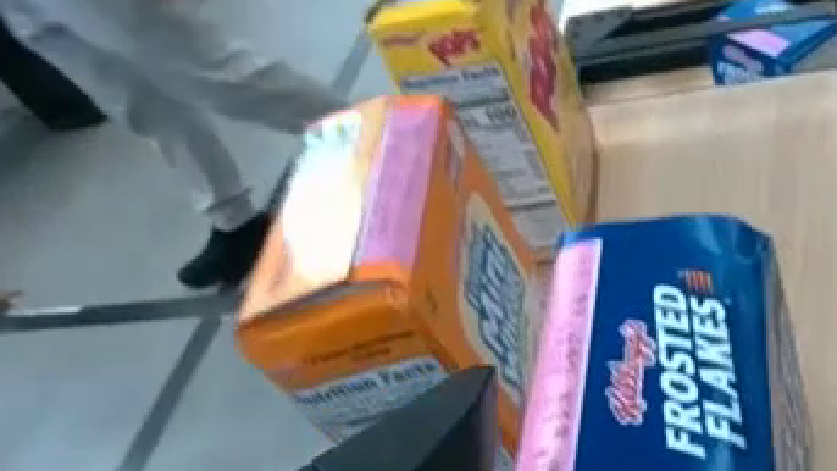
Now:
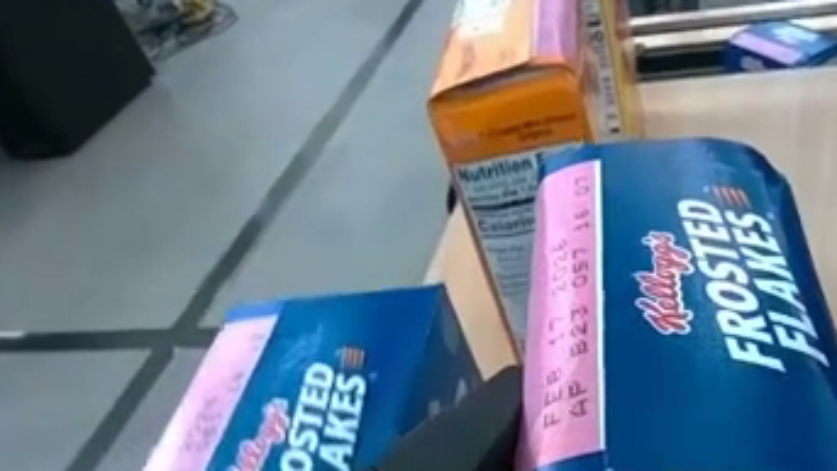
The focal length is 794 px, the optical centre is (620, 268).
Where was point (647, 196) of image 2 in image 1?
moved
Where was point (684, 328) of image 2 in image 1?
moved
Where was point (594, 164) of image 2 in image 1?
moved
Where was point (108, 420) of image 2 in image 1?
[167, 390]
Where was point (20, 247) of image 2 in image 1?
[68, 221]
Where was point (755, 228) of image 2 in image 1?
moved
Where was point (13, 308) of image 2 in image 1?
[70, 283]
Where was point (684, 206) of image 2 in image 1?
moved
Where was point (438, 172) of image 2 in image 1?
hidden
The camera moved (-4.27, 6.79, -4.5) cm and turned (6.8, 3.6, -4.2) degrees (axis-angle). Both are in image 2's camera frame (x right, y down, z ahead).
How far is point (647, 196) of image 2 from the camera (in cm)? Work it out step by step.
Match in image 1: it moved, so can't triangulate
Estimated depth ~ 10.6 cm
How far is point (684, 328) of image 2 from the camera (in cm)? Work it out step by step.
Match in image 1: it moved, so can't triangulate
Estimated depth ~ 8.8 cm
